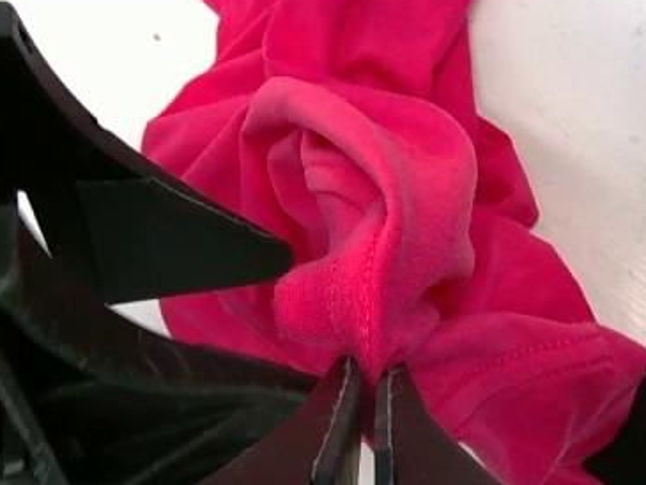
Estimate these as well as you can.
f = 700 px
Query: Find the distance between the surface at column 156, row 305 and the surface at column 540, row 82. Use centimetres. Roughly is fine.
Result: About 23 cm.
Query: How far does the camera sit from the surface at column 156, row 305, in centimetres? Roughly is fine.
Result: About 39 cm.
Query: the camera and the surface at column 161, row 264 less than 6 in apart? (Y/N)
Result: N.
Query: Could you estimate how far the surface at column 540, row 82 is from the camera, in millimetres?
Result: About 334 mm.
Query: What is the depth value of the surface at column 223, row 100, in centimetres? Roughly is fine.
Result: About 37 cm.
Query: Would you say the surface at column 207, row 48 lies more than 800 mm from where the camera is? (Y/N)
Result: N.
